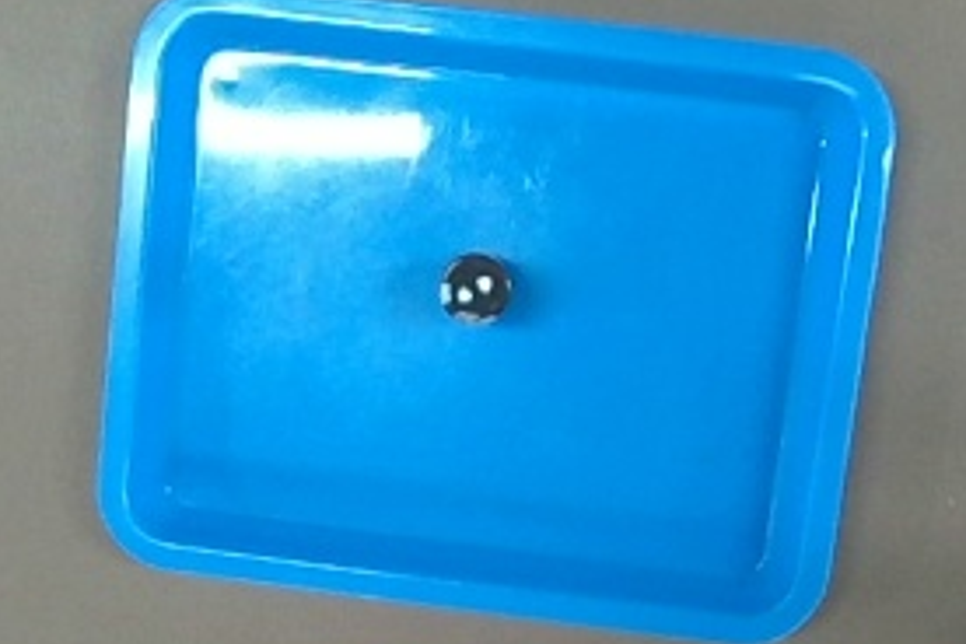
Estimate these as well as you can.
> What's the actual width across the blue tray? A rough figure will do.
Approx. 33 cm.
